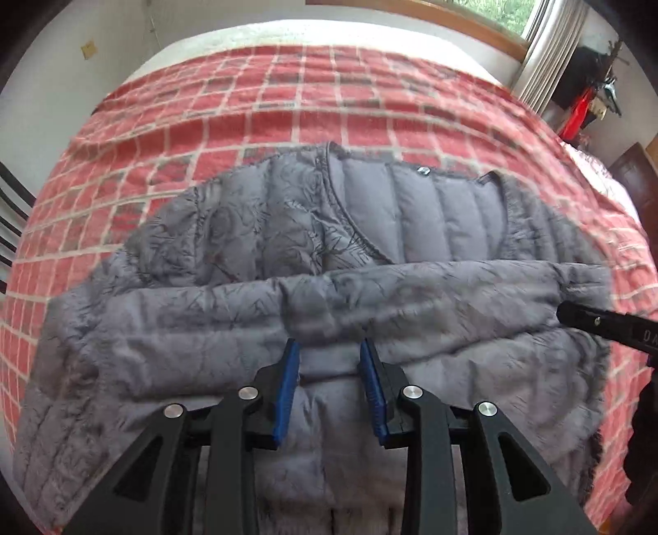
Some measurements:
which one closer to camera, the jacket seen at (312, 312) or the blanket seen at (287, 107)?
jacket
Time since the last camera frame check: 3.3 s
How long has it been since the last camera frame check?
3.3 s
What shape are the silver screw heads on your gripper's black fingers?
Round
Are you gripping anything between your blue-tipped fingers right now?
No, the blue-tipped fingers are apart with nothing gripped between them.
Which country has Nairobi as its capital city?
Nairobi is the capital of Kenya.
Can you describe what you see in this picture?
A grey quilted jacket lies on a bed with a red and white checked cover, with black gripper fingers with blue tips in front of it and a window behind.
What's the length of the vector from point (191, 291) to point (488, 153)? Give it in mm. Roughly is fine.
318
